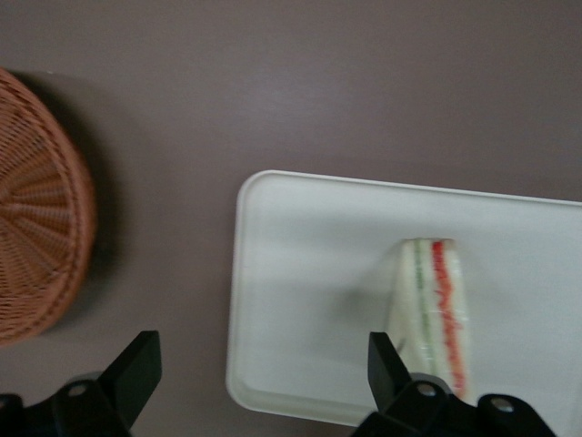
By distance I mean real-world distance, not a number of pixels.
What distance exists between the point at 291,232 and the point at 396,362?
0.245 metres

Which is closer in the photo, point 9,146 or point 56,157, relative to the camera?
point 56,157

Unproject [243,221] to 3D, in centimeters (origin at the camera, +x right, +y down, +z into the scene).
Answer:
(-5.1, -0.2, 36.1)

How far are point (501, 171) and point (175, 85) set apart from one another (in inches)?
12.72

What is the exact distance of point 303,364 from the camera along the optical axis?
0.385 metres

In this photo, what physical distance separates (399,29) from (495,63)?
90mm

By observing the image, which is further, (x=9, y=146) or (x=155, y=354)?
(x=9, y=146)

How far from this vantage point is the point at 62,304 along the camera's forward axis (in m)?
0.341

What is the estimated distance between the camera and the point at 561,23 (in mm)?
302

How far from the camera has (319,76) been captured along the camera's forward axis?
1.084 feet

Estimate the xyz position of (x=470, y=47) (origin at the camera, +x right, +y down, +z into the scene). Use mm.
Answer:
(158, -156, 312)

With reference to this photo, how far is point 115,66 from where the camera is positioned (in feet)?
1.142

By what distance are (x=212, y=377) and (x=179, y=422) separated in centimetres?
7.6

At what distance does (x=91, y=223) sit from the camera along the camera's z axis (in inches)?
13.04

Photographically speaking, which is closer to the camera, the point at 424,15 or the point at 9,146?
the point at 424,15

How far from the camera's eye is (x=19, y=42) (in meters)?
0.353

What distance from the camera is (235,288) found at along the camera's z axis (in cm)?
37.6

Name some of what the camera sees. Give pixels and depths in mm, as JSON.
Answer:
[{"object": "sandwich", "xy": [437, 309], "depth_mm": 294}, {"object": "tray", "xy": [299, 299], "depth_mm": 372}, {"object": "basket", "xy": [37, 209], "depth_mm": 370}]
